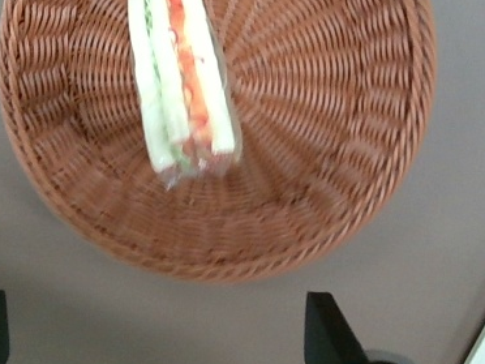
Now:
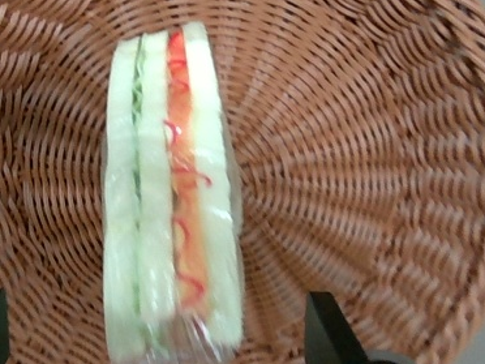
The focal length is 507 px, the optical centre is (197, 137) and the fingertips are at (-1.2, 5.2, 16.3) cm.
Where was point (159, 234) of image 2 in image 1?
[174, 95]
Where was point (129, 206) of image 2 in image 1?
[153, 83]
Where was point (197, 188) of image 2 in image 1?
[195, 64]
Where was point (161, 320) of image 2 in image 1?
[181, 141]
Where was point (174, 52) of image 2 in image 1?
out of view
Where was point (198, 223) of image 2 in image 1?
[199, 83]
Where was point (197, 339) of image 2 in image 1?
[207, 150]
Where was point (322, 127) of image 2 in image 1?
[286, 24]
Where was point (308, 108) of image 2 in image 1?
[274, 12]
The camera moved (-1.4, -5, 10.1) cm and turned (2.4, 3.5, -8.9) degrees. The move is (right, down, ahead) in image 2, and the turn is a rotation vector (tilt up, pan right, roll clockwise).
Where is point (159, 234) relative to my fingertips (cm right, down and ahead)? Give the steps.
Match in image 1: (174, 95)
Lens distortion: small
Without the rotation = (174, 95) rotated by (-2.4, -3.5, 8.9) degrees = (148, 111)
Shift in y = 111 − 234 = -123 px
Pixels from centre = 111 − 137 = -26 px
Depth = (focal length × move down − pixels from centre × move ahead) / shift = (507 × (-5) − (-26) × 10.1) / (-123) = (-2535 − (-262.6)) / (-123) = -2272.4 / (-123) = 18.5 cm
Right of the camera = (x − centre x) × depth / focal length = (159 − 197) × 18.5 / 507 = -1.4 cm
Down from the camera = (y − centre y) × depth / focal length = (234 − 137) × 18.5 / 507 = 3.5 cm
Offset = (right, down, depth) − fingertips = (-1.4, 3.5, 18.5) − (-1.2, 5.2, 16.3) = (-0.2, -1.7, 2.2) cm
Between the fingers? no
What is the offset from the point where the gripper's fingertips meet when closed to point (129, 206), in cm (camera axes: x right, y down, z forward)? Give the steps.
Match in image 1: (153, 83)
Lens distortion: small
Without the rotation = (153, 83) rotated by (-2.4, -3.5, 8.9) degrees = (129, 95)
Shift in y = 95 − 206 = -111 px
Pixels from centre = 95 − 137 = -42 px
Depth = (focal length × move down − pixels from centre × move ahead) / shift = (507 × (-5) − (-42) × 10.1) / (-111) = (-2535 − (-424.2)) / (-111) = -2110.8 / (-111) = 19.0 cm
Right of the camera = (x − centre x) × depth / focal length = (129 − 197) × 19.0 / 507 = -2.5 cm
Down from the camera = (y − centre y) × depth / focal length = (206 − 137) × 19.0 / 507 = 2.6 cm
Offset = (right, down, depth) − fingertips = (-2.5, 2.6, 19.0) − (-1.2, 5.2, 16.3) = (-1.3, -2.6, 2.7) cm
Between the fingers? no
